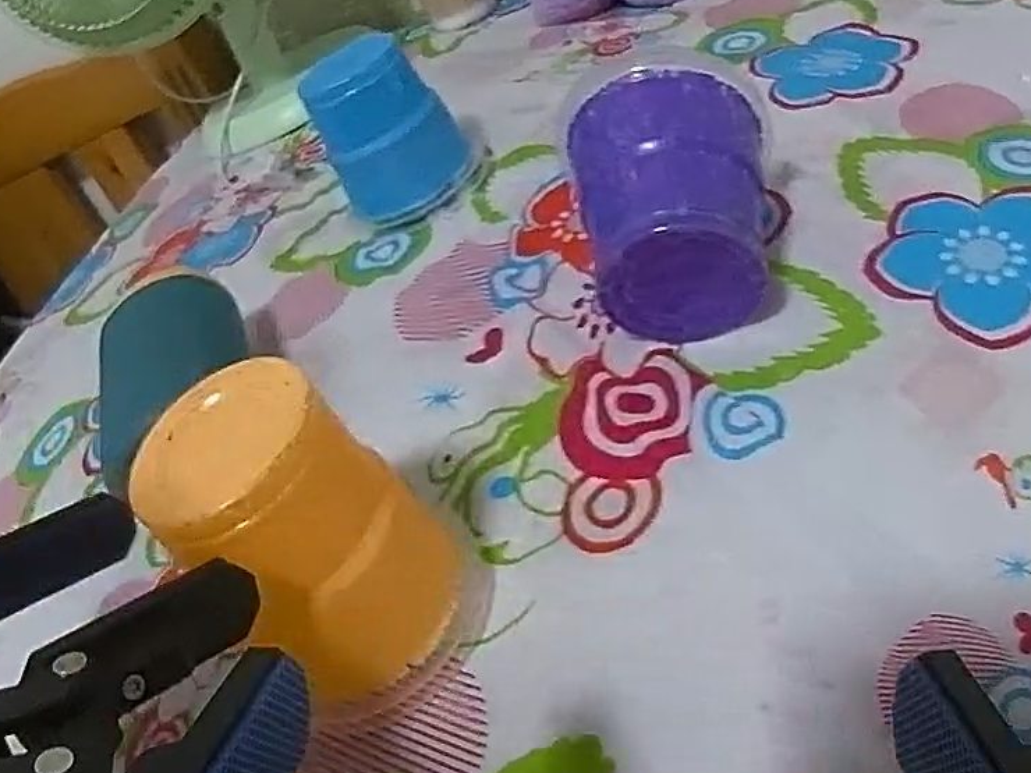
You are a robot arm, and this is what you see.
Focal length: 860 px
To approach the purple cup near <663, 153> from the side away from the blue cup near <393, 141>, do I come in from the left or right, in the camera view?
Right
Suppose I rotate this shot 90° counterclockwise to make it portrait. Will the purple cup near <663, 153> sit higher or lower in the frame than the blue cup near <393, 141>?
Higher
